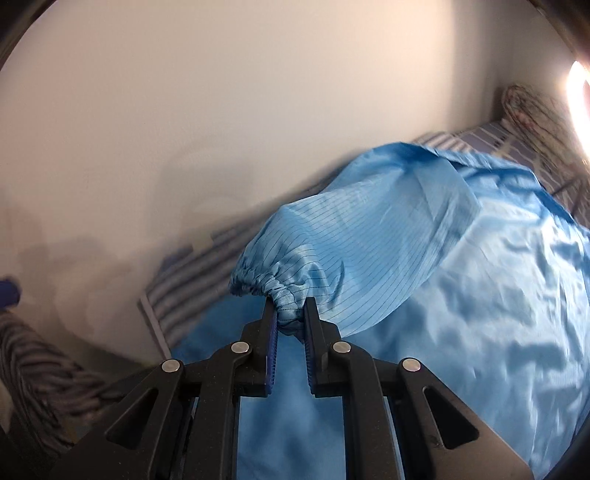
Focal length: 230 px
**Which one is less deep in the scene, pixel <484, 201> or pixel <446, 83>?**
Of pixel <484, 201> and pixel <446, 83>, the camera is closer to pixel <484, 201>.

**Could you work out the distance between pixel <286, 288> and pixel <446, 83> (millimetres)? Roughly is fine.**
The vector from pixel <286, 288> to pixel <446, 83> has a length of 544 millimetres.

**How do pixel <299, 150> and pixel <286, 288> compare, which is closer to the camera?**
From the camera's viewpoint, the closer of pixel <299, 150> and pixel <286, 288> is pixel <286, 288>.

